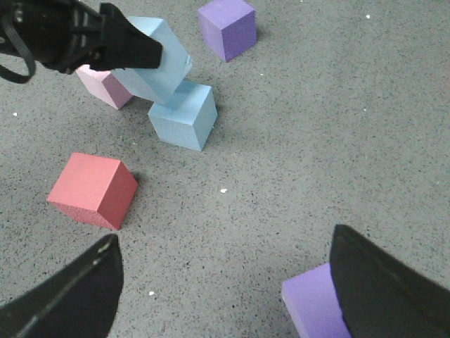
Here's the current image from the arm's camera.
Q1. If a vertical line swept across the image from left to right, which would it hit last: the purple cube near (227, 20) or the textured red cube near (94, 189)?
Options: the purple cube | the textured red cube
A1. the purple cube

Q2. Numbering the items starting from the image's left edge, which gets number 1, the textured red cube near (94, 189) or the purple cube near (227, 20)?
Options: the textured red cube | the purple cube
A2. the textured red cube

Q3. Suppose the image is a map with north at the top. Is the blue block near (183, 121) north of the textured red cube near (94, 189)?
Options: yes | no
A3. yes

